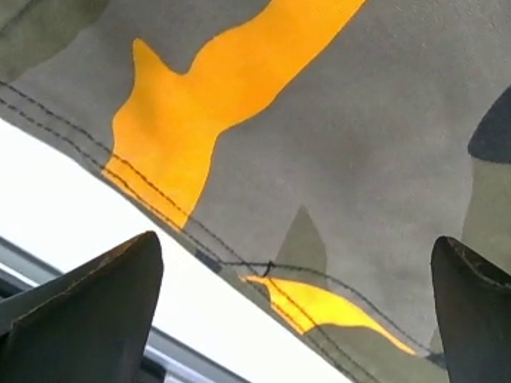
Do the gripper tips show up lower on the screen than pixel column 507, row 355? no
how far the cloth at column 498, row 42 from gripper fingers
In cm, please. 8.1 cm
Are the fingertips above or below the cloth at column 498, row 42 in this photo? below
